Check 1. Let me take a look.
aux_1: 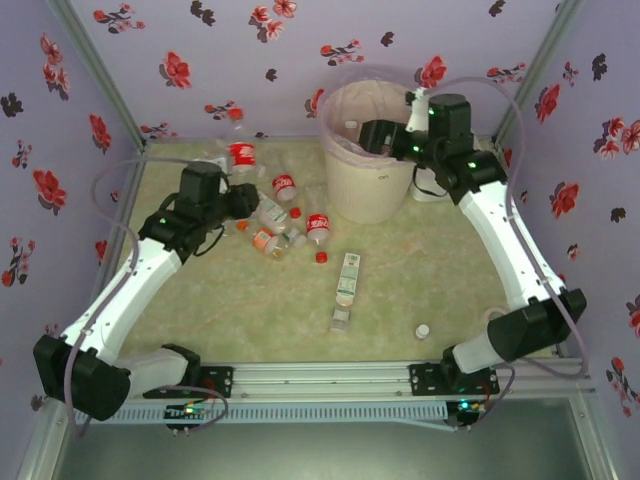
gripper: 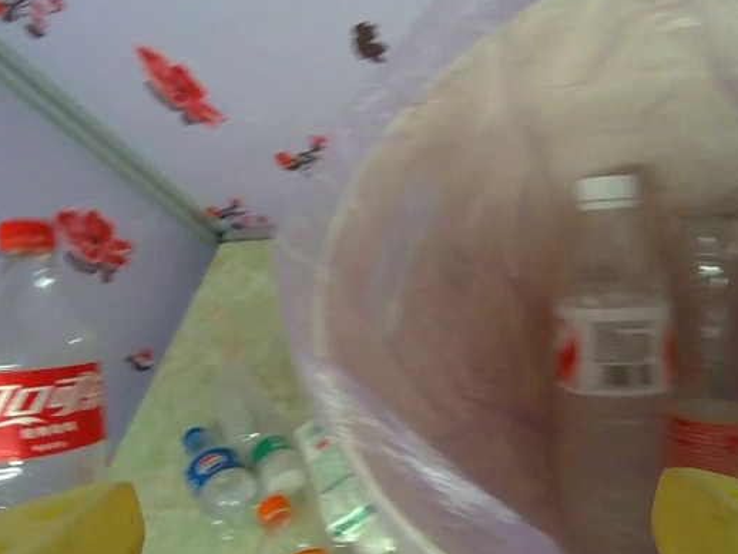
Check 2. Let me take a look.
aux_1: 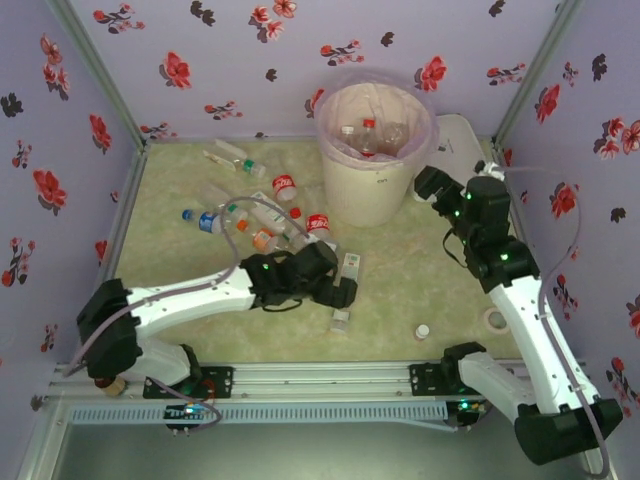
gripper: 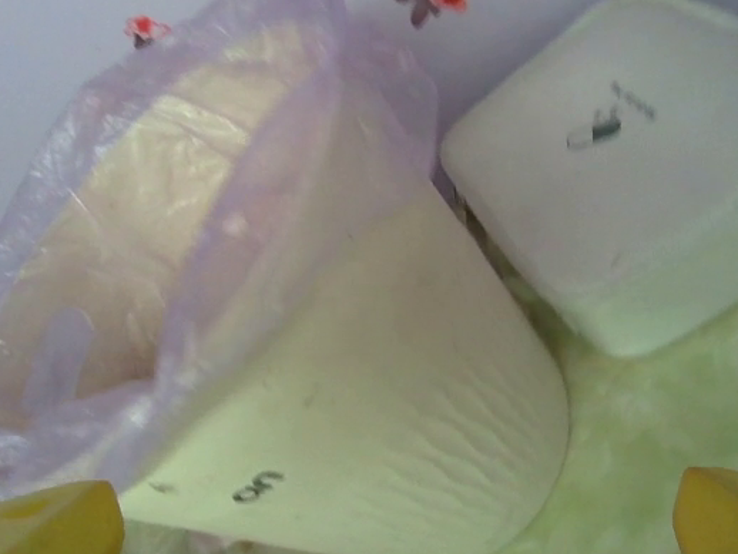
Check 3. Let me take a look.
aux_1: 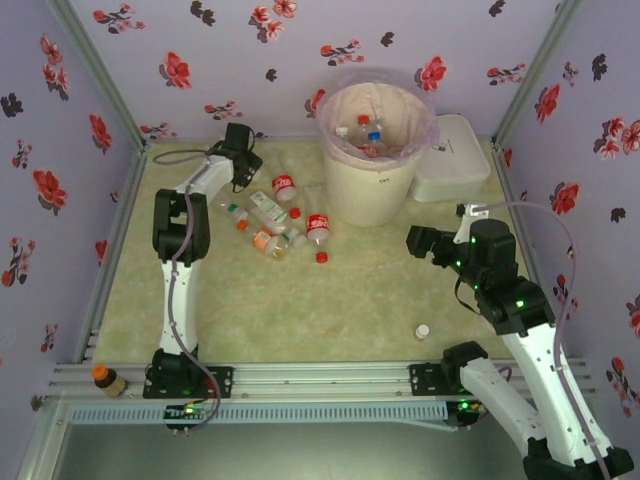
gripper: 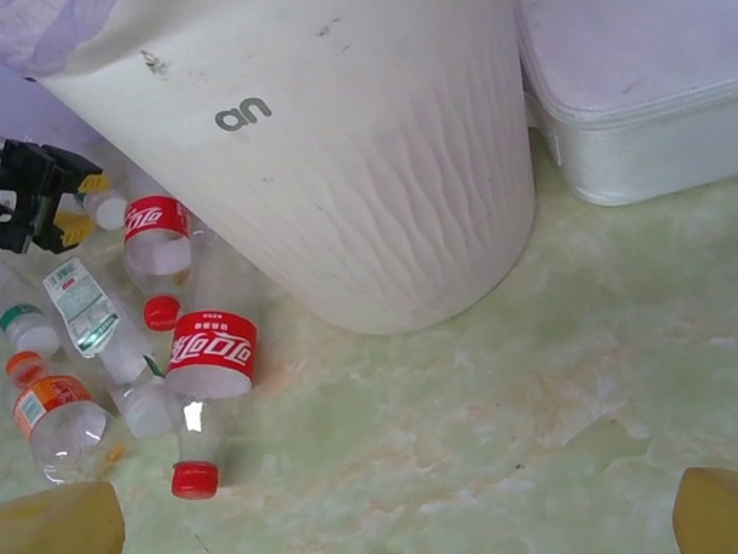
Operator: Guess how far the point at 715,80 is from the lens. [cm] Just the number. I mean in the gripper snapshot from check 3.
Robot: 32.1
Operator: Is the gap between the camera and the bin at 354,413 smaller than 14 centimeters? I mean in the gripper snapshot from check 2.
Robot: no
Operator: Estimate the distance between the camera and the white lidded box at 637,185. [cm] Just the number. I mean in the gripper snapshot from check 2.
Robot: 36.0
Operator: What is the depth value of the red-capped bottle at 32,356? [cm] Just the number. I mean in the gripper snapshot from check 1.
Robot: 29.6
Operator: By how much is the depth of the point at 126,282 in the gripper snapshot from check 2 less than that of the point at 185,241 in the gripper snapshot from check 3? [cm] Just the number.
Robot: 14.2
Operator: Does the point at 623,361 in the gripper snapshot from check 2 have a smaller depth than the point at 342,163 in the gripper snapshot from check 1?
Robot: no
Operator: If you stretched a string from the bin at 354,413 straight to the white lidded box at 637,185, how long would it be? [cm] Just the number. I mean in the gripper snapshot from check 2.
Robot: 25.9
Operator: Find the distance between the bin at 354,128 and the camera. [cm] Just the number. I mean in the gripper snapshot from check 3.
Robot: 23.9
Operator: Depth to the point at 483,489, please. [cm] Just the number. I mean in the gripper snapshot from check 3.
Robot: 33.5
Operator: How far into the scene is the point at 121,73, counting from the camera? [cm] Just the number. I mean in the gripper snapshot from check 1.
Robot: 65.4
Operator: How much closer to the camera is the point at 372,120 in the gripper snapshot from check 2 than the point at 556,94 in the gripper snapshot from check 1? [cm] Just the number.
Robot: 7.0
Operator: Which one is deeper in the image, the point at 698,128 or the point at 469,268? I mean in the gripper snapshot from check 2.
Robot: point at 698,128
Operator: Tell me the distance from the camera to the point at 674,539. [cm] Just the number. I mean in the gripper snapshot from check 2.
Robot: 32.0
